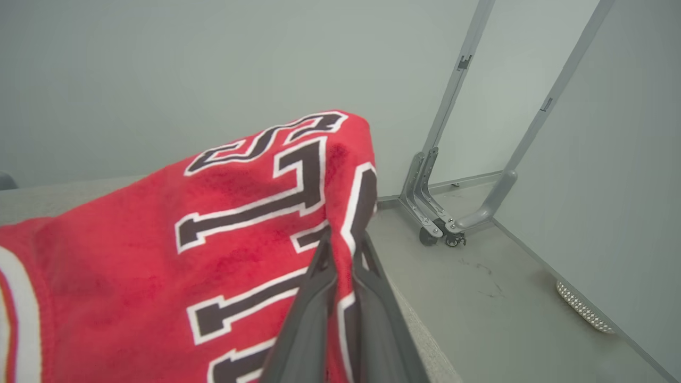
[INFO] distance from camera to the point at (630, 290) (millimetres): 516
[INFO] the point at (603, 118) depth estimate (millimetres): 528
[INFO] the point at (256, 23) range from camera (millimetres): 482
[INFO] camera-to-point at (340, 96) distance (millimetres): 635
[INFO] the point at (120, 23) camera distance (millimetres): 406
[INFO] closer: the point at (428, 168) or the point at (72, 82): point at (72, 82)
